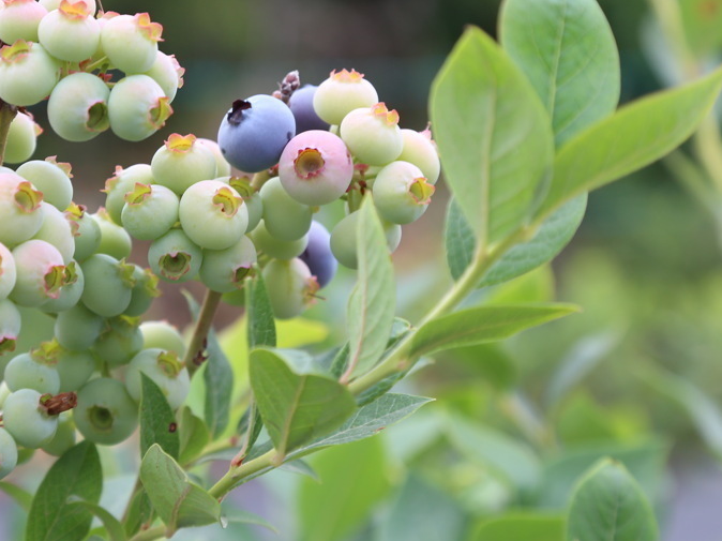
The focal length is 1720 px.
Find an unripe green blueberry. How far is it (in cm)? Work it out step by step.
Location: (315, 167)
Edges: (315, 206), (316, 130)
Apparent span = sqrt((316 - 315)^2 + (206 - 130)^2) = 76 px
Actual span: about 1.2 cm
Depth = focal length * actual span / apparent span = 1720 * 1.2 / 76 = 27.2 cm
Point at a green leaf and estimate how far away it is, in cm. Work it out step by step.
Location: (490, 136)
Edges: (469, 28), (508, 234)
Apparent span = sqrt((508 - 469)^2 + (234 - 28)^2) = 210 px
Actual span: about 3.1 cm
Depth = focal length * actual span / apparent span = 1720 * 3.1 / 210 = 25.4 cm
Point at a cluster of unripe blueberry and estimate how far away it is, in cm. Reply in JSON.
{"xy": [77, 255], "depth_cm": 28.8}
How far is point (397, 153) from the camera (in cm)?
28.2
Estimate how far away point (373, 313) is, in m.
0.265
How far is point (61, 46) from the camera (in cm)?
28.0
